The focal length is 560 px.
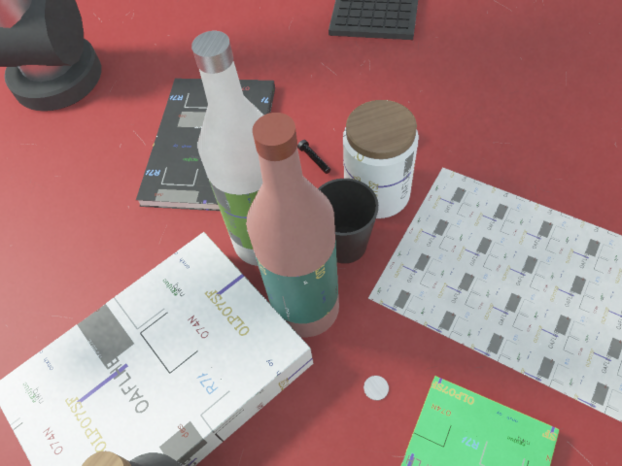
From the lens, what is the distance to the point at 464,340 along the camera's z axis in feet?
1.995

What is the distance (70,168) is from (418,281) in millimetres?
498

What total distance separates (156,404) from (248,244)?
0.639ft

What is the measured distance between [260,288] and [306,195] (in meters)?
0.243

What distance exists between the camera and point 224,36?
1.433 ft

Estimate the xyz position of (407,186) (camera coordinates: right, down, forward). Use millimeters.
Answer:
(113, -54, 660)

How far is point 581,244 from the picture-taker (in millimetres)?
659

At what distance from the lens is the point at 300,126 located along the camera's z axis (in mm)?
782

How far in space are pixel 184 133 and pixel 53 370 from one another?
1.170ft

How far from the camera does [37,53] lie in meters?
0.754

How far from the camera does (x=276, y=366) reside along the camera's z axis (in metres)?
0.554

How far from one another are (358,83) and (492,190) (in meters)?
0.253

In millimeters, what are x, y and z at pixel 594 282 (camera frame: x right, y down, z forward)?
(315, 56, 633)

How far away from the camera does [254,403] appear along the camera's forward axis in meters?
0.556

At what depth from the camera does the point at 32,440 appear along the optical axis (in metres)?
0.531

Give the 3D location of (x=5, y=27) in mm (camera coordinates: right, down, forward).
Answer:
(-408, -275, 733)

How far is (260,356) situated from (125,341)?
14.5 cm

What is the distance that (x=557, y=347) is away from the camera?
0.598 meters
